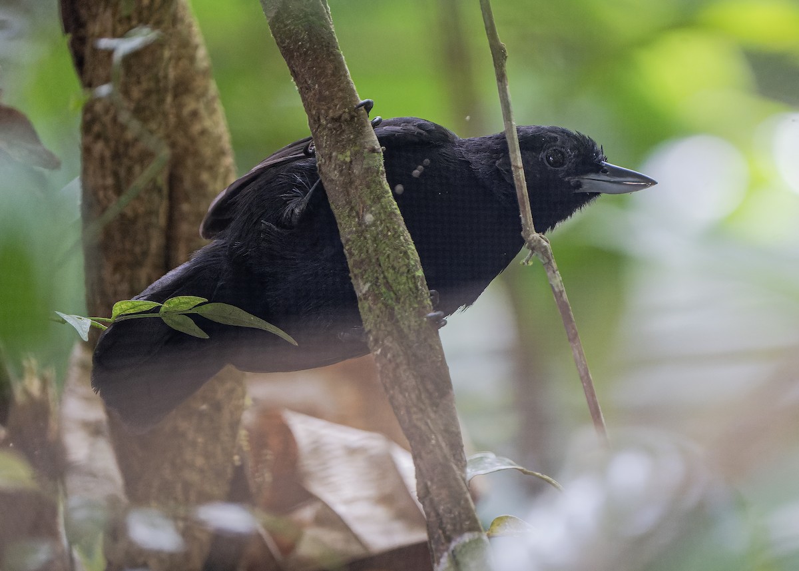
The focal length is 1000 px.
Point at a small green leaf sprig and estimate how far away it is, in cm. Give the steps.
Pixel: (175, 316)
Edge pixels: (55, 312), (295, 340)
Size in the image = sqrt((295 - 55)^2 + (340 - 312)^2) = 242 px
True size ≈ 6.5 cm
Distance = focal length * true size / size in the image = 1000 * 6.5 / 242 = 26.9 cm
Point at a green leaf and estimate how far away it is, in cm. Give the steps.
Pixel: (238, 318)
Edge pixels: (195, 307), (296, 342)
Size in the image = sqrt((296 - 195)^2 + (342 - 307)^2) = 107 px
True size ≈ 2.9 cm
Distance = focal length * true size / size in the image = 1000 * 2.9 / 107 = 27.1 cm
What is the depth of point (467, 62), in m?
0.28
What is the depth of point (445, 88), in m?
0.29
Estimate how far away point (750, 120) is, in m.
0.25
